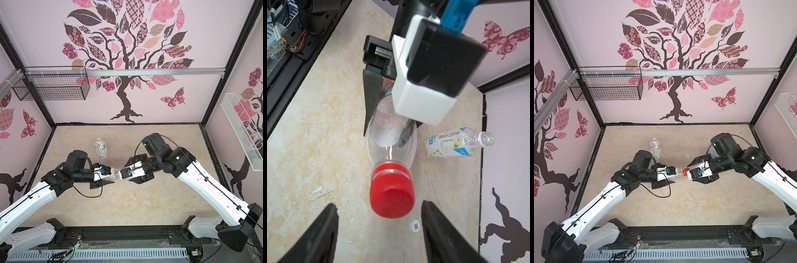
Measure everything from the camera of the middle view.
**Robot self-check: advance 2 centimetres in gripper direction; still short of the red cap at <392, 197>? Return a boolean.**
False

